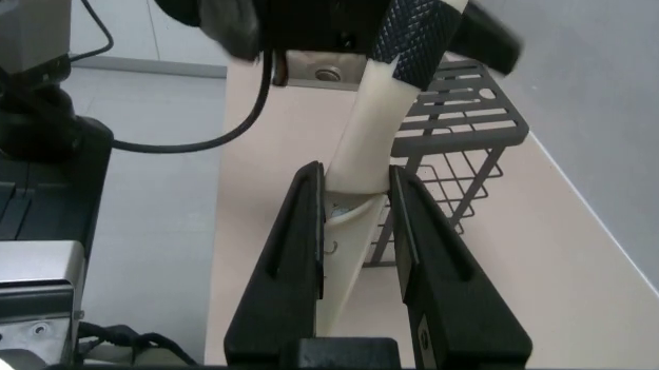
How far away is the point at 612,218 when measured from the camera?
1.736 feet

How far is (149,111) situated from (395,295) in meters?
1.870

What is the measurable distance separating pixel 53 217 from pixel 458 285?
19.21 inches

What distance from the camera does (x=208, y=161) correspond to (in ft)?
5.420

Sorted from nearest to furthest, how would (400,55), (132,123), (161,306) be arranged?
1. (400,55)
2. (161,306)
3. (132,123)

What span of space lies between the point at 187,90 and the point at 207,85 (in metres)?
0.116

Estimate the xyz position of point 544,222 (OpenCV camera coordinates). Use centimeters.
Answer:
(33.3, 5.9, 53.1)

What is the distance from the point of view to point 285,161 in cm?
53.6

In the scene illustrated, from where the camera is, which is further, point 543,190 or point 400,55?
point 543,190

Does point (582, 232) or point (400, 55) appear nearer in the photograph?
point (400, 55)

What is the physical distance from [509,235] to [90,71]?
2.381 m

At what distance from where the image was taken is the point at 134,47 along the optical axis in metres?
1.879

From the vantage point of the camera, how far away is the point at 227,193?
478 millimetres

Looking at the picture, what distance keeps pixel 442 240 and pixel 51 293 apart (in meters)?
0.437

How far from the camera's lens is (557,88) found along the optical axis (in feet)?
2.040

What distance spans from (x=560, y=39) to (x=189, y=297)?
1.273m

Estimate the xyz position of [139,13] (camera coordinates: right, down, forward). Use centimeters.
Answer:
(-96.4, -87.3, 174.5)

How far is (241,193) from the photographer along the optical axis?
1.581 feet

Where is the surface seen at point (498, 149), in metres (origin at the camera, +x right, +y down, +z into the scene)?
(0.141, -0.030, 0.287)

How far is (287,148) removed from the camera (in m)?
0.557

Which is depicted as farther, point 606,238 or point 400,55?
point 606,238

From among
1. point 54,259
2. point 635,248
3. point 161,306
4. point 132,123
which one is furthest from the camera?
point 132,123

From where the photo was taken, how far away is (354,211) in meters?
0.111
